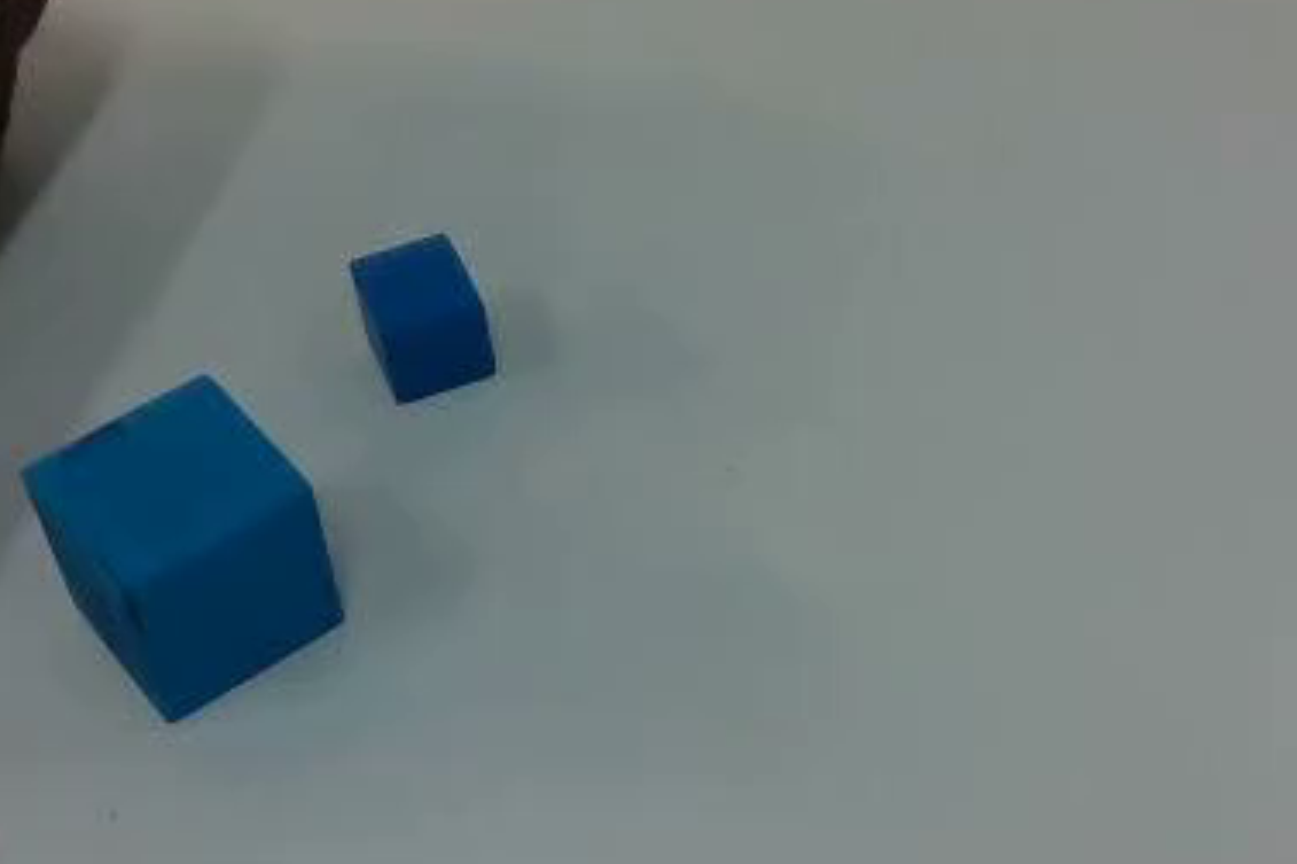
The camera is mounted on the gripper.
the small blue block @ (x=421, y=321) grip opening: 3.2 centimetres.
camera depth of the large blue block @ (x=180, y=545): 46.1 centimetres.
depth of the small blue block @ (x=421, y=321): 54.3 centimetres.
